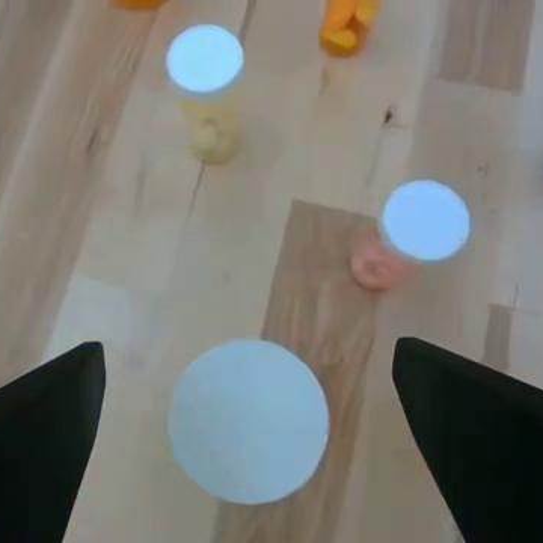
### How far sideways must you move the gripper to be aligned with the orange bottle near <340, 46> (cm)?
Right: 5.4 centimeters.

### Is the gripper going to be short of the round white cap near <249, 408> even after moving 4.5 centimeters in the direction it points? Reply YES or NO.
NO.

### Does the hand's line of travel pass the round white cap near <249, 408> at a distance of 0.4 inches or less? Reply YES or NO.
NO.

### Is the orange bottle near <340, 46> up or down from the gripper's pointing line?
Up.

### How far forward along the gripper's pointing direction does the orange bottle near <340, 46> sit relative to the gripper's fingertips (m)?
Around 0.154 meters.

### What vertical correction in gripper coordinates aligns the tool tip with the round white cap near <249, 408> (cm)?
Down: 2.7 centimeters.

